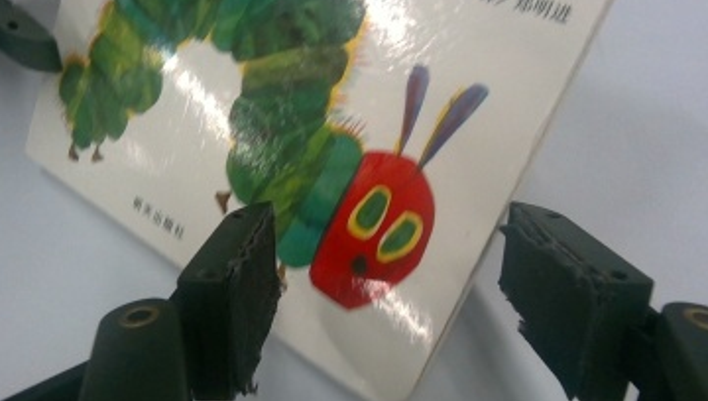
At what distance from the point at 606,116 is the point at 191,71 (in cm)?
14.1

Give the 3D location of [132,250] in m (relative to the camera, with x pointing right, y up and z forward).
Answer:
(-0.082, -0.019, 0.157)

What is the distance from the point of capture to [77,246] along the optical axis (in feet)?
0.53

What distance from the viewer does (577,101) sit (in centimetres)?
16.0

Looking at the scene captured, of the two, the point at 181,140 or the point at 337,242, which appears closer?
the point at 337,242

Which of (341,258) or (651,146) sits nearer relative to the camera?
(341,258)

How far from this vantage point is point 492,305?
0.416 ft

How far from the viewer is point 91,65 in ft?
0.50

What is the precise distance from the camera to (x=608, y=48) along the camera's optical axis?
0.17 m

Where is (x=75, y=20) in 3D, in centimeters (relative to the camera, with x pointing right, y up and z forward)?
(-10.2, 6.6, 15.7)

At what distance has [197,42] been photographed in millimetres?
119

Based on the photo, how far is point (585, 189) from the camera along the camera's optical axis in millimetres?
141

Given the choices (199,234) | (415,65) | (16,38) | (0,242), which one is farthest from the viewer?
(0,242)

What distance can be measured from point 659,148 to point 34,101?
27.3cm

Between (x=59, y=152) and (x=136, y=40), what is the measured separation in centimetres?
6.5

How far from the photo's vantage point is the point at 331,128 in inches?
3.85

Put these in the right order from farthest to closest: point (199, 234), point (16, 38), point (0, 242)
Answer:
point (0, 242)
point (16, 38)
point (199, 234)

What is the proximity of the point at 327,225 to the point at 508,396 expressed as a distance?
0.07m

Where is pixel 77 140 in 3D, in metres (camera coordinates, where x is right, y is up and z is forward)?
(-0.104, 0.023, 0.161)

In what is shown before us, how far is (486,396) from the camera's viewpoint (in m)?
0.12

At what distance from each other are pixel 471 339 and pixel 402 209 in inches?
2.16

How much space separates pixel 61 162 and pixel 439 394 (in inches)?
6.34

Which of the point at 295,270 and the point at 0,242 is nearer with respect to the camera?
the point at 295,270
